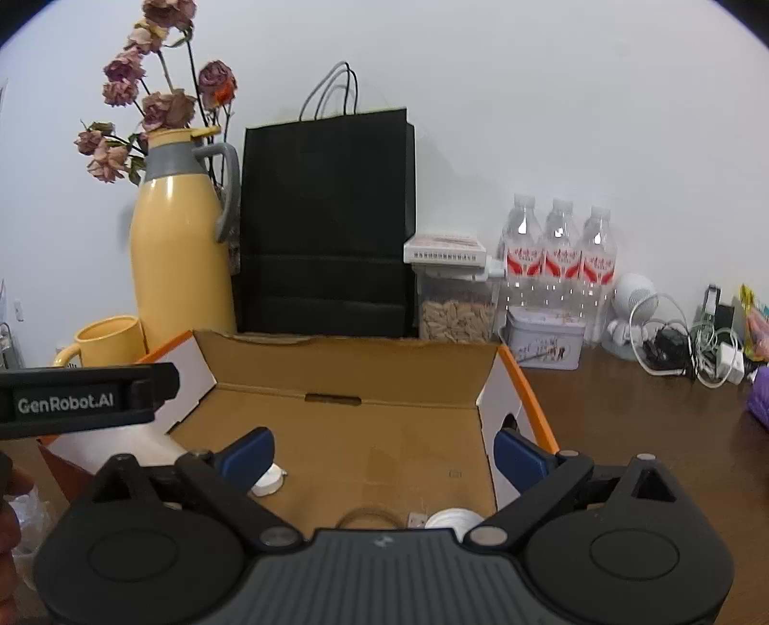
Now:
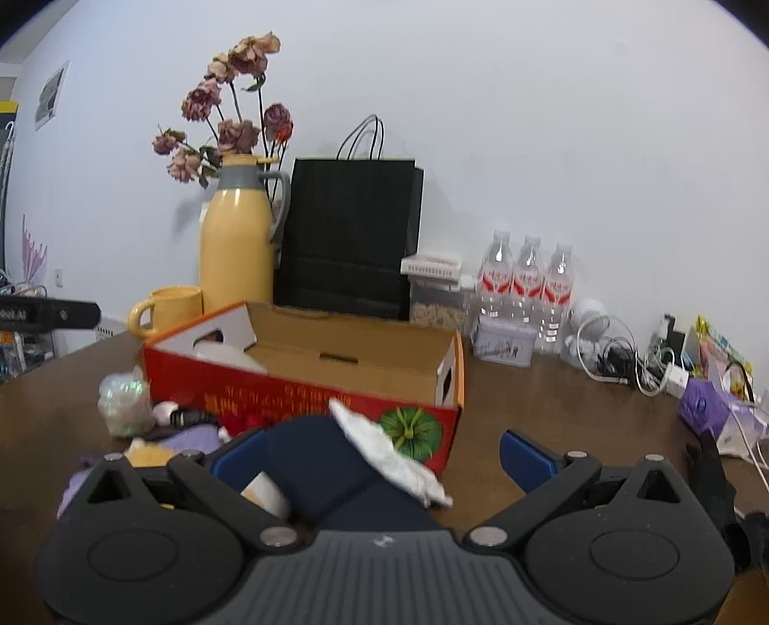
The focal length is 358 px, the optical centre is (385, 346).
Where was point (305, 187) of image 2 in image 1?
[262, 163]
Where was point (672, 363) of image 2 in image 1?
[724, 343]
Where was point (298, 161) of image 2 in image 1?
[249, 132]
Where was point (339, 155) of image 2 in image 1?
[302, 116]
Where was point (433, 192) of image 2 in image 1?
[428, 154]
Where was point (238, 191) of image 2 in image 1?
[171, 179]
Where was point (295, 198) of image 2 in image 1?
[249, 179]
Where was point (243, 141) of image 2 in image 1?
[174, 115]
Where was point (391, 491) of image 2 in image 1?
out of view
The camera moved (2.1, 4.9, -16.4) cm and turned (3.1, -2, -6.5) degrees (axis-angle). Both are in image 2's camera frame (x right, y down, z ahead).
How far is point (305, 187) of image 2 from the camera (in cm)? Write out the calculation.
In image 1: (262, 163)
Lens distortion: too large to triangulate
Depth by eye ~ 63.5 cm
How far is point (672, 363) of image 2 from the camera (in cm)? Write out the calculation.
In image 1: (724, 343)
Lens distortion: too large to triangulate
Depth by eye ~ 54.8 cm
